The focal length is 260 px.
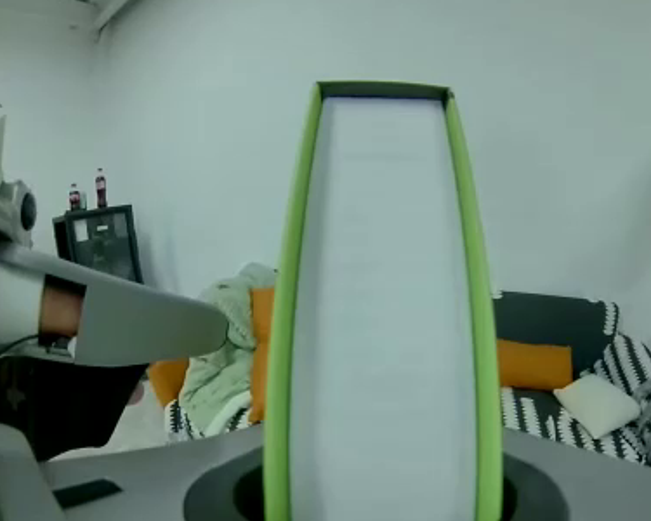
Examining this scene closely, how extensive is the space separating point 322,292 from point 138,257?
5.682ft

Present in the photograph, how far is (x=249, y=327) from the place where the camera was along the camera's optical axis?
945mm

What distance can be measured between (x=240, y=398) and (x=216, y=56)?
5.260 feet

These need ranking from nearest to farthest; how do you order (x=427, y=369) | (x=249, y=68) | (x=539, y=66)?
(x=427, y=369), (x=539, y=66), (x=249, y=68)

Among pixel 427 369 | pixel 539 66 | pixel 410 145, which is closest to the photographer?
pixel 427 369

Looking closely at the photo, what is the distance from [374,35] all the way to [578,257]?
46.05 inches

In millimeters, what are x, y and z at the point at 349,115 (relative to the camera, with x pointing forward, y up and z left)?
(94, 55, -8)

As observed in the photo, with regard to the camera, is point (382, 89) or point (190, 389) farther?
point (190, 389)

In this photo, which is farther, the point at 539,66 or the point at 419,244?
the point at 539,66

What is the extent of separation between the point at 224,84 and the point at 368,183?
5.021 feet

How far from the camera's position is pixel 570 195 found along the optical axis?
668mm

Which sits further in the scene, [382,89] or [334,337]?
[382,89]

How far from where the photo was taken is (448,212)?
75 mm

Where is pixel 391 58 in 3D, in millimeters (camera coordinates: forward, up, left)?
(861, 784, -220)

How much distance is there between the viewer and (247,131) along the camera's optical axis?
1209 millimetres

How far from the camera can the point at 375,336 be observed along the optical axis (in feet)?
0.226

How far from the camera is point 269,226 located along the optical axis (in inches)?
49.38

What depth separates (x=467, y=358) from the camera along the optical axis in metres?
0.062

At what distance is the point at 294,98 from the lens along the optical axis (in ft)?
3.512

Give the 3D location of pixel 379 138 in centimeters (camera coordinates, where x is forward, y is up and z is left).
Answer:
(8.8, 4.4, -1.8)

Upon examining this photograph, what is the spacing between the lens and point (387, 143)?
0.087m

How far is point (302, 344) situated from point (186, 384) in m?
0.978

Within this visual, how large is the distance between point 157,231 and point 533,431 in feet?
7.167
